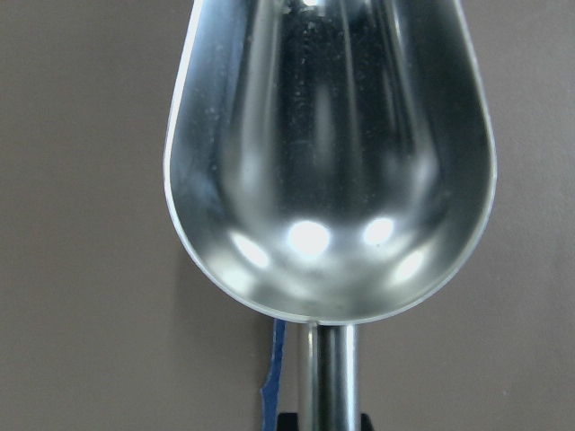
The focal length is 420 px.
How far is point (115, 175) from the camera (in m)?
0.23
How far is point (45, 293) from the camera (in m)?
0.23
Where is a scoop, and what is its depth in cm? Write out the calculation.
Location: (266, 186)
Edges: (172, 215), (487, 215)
Size in the image = 487 - 172 = 315 px
Real size ≈ 10.2 cm
Distance = focal length · real size / size in the image = 420 · 10.2 / 315 = 13.6 cm
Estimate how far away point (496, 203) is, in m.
0.22
